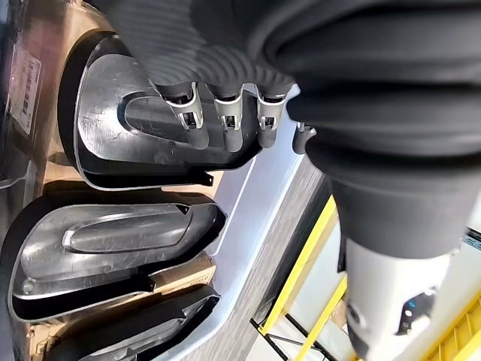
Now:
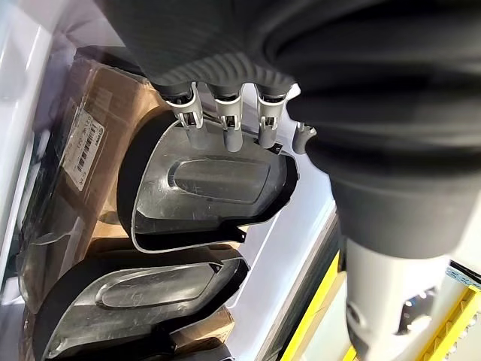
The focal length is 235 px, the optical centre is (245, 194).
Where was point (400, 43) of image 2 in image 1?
on the gripper
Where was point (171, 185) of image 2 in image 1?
[123, 124]
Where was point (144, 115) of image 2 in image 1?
[77, 40]
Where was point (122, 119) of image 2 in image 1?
[55, 48]
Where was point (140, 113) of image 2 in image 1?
[72, 38]
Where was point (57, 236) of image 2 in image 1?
[12, 181]
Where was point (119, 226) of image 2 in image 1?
[71, 167]
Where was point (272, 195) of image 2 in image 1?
[244, 144]
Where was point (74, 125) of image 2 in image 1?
[13, 66]
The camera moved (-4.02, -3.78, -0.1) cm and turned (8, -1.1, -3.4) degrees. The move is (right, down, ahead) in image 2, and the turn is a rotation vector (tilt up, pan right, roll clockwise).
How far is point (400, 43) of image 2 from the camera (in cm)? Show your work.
Match in image 1: it moves with the camera, so can't triangulate
Estimated depth: about 4.1 cm
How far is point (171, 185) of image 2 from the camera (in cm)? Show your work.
Match in image 1: (123, 124)
Lens distortion: small
Without the rotation = (123, 124) rotated by (-8, 1.1, 3.4) degrees = (136, 152)
Parallax in x = 136 - 171 = -35 px
Pixels from centre = 136 - 245 = -109 px
Depth = (focal length * move right - pixels from centre * move ahead) / parallax = (235 * (-4.02) - (-109) * (-0.1)) / (-35) = (-944.7 - 10.9) / (-35) = -955.6 / (-35) = 27.3 cm
